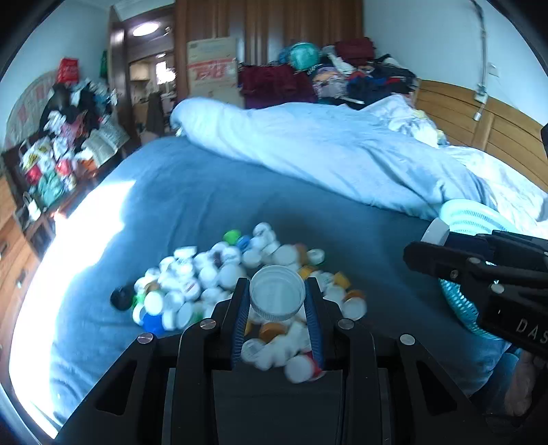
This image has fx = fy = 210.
nearer item, the blue bedsheet at (x=206, y=192) vs the cardboard box at (x=212, y=68): blue bedsheet
shallower of the rumpled light-blue duvet at (x=343, y=151) and the white cap at (x=277, y=293): white cap
the spot at (x=236, y=174) depth from viewpoint (centimetres): 63.5
